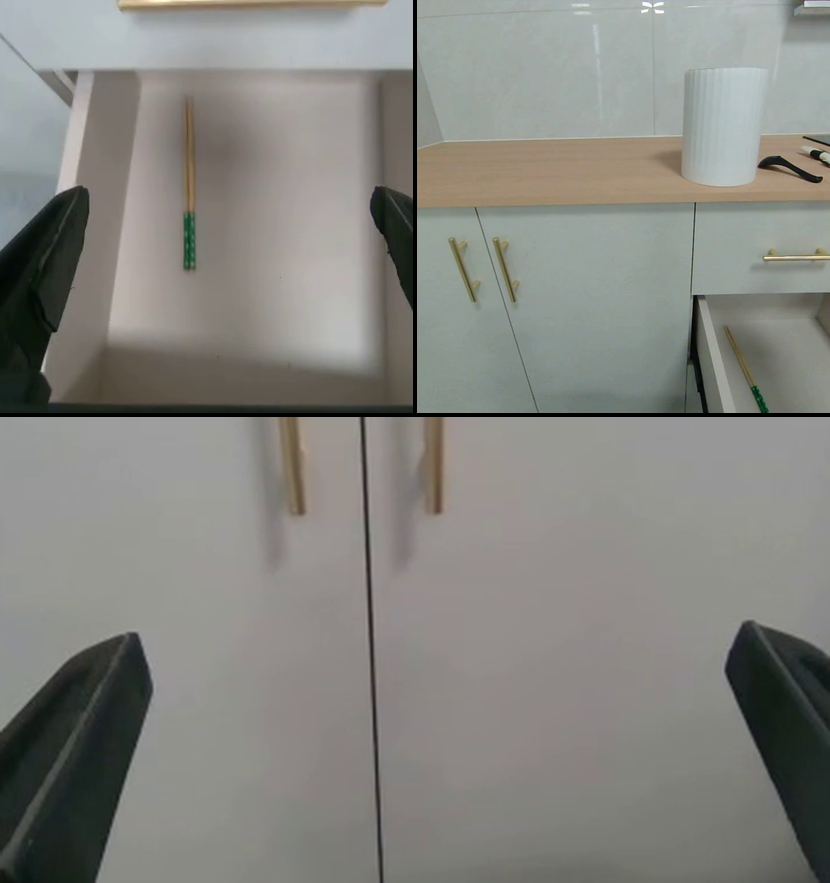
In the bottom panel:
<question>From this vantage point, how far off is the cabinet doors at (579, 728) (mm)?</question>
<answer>~560 mm.</answer>
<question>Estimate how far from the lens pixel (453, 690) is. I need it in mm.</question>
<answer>~536 mm.</answer>
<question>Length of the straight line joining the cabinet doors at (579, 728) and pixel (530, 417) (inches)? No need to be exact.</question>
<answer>~9 in.</answer>
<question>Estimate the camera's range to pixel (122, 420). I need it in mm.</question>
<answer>~434 mm.</answer>
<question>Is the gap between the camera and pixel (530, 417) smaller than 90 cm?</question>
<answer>Yes.</answer>
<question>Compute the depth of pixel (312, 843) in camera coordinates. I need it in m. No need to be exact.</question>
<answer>~0.61 m.</answer>
